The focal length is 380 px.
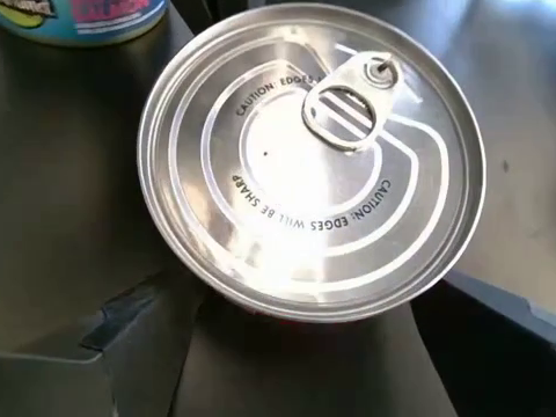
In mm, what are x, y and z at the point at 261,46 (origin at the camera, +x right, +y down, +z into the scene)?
(-4, -38, 88)

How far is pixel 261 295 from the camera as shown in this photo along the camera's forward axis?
73mm

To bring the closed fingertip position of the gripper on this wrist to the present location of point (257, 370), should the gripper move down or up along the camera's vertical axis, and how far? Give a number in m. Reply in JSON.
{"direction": "down", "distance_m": 0.022}

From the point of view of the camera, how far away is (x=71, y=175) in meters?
0.113

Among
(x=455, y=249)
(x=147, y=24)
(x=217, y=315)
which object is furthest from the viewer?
(x=147, y=24)

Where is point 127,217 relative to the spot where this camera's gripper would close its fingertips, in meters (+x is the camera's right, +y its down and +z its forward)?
(-0.052, -0.016, 0.000)

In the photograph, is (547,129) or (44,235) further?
(547,129)

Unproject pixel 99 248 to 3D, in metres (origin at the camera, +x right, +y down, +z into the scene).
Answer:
(-0.050, 0.011, 0.103)

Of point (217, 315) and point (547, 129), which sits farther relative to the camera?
point (547, 129)

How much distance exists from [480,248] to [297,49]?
0.300ft

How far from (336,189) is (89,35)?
11.9 centimetres

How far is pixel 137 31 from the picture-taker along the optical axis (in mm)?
149

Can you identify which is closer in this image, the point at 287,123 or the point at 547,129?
the point at 287,123

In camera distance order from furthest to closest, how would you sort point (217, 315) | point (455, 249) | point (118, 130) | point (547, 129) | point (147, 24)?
point (547, 129) → point (147, 24) → point (118, 130) → point (217, 315) → point (455, 249)

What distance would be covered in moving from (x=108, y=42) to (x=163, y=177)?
100 millimetres

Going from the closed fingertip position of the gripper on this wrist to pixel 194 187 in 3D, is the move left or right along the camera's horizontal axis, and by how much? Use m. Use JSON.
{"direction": "left", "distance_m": 0.025}

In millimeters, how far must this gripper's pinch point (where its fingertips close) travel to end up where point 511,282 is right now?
71

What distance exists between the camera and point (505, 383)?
2.68 inches

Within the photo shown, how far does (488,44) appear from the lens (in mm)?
203

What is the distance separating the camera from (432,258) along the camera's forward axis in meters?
0.078

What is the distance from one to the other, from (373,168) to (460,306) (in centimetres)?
3.5

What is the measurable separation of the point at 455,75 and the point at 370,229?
0.139m

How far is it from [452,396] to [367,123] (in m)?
0.065

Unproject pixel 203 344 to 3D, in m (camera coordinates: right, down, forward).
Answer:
(-0.019, 0.035, 0.095)

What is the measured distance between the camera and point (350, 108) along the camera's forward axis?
8.8cm

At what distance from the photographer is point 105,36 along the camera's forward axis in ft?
0.467

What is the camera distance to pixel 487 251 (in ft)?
0.423
